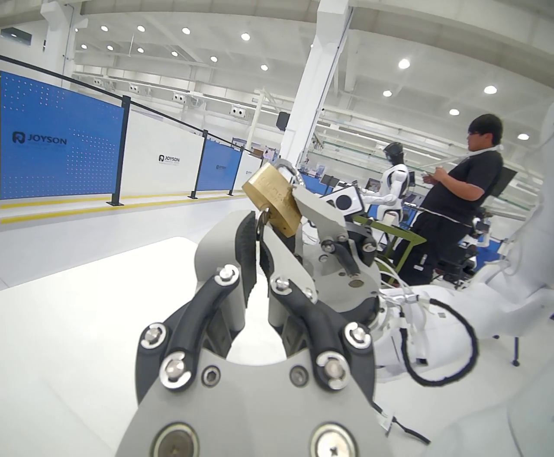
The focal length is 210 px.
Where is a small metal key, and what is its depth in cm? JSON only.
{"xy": [262, 218], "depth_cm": 16.1}
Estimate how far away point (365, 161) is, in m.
7.018
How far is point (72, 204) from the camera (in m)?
1.867
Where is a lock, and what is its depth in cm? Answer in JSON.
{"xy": [273, 199], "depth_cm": 15.8}
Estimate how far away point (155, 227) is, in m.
2.081
